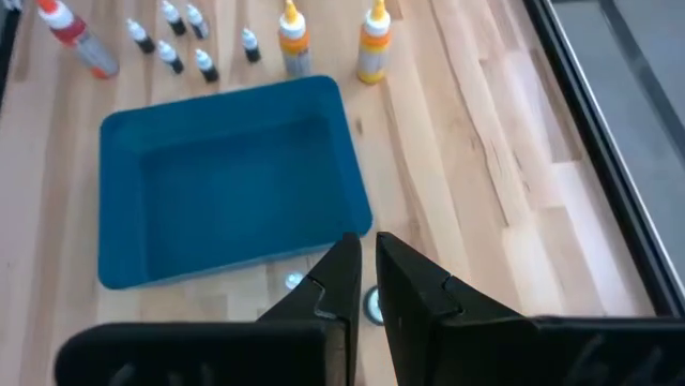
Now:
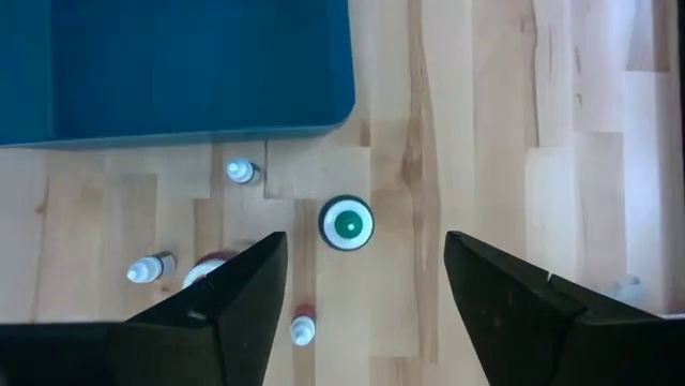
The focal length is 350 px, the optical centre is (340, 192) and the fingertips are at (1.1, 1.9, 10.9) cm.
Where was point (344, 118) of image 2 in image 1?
[367, 231]
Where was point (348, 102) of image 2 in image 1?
[368, 219]
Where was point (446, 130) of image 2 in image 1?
[437, 223]
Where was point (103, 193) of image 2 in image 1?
[186, 314]
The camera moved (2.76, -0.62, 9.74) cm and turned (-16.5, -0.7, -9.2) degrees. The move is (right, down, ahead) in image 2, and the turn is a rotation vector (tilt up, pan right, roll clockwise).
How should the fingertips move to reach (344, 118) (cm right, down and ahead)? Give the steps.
In image 1: (367, 231)
Lens distortion: small
With the camera's turn undone = (367, 231) rotated by (16.5, 0.7, 9.2) degrees = (373, 134)
Disparity in x = 373 - 344 = 29 px
Pixels from centre = 373 - 340 = 33 px
Depth = (focal length * move right - pixels from centre * move ahead) / disparity = (350 * 2.76 - 33 * 9.74) / 29 = (966 - 321.42) / 29 = 644.58 / 29 = 22.2 cm
Right of the camera = (x - centre x) * depth / focal length = (344 - 340) * 22.2 / 350 = 0.3 cm
Down from the camera = (y - centre y) * depth / focal length = (118 - 192) * 22.2 / 350 = -4.7 cm
Offset = (right, down, depth) - fingertips = (0.3, -4.7, 22.2) - (1.1, 1.9, 10.9) = (-0.8, -6.6, 11.3) cm
Between the fingers? no
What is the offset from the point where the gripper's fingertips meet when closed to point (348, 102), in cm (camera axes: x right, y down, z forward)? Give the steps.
In image 1: (368, 219)
Lens distortion: small
With the camera's turn undone = (368, 219) rotated by (16.5, 0.7, 9.2) degrees = (376, 122)
Disparity in x = 376 - 348 = 28 px
Pixels from centre = 376 - 340 = 36 px
Depth = (focal length * move right - pixels from centre * move ahead) / disparity = (350 * 2.76 - 36 * 9.74) / 28 = (966 - 350.64) / 28 = 615.36 / 28 = 22.0 cm
Right of the camera = (x - centre x) * depth / focal length = (348 - 340) * 22.0 / 350 = 0.5 cm
Down from the camera = (y - centre y) * depth / focal length = (102 - 192) * 22.0 / 350 = -5.7 cm
Offset = (right, down, depth) - fingertips = (0.5, -5.7, 22.0) - (1.1, 1.9, 10.9) = (-0.6, -7.6, 11.1) cm
Between the fingers? no
